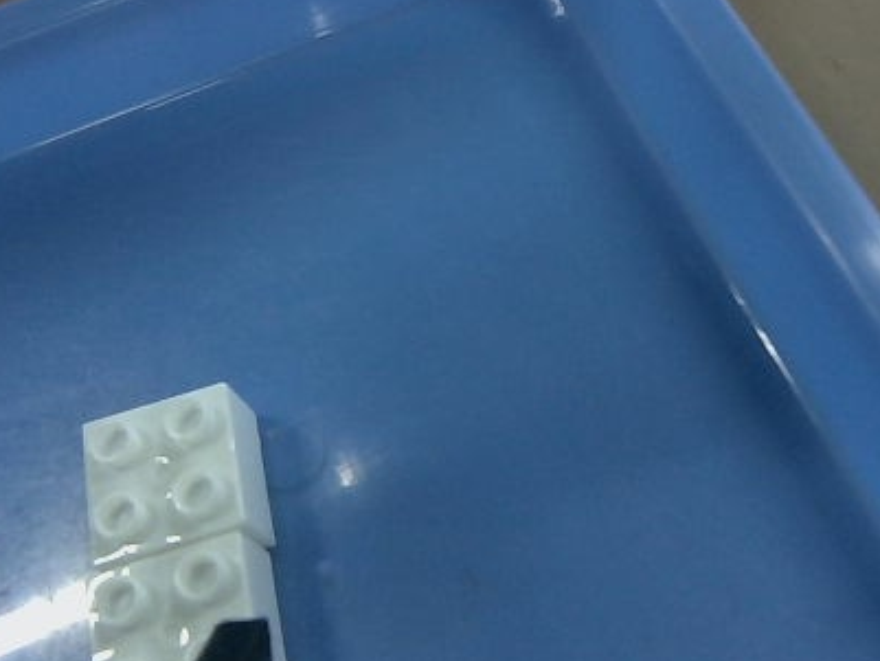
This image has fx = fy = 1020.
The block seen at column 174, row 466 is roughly 1.5 inches across.
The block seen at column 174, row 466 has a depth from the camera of 8.8 inches.
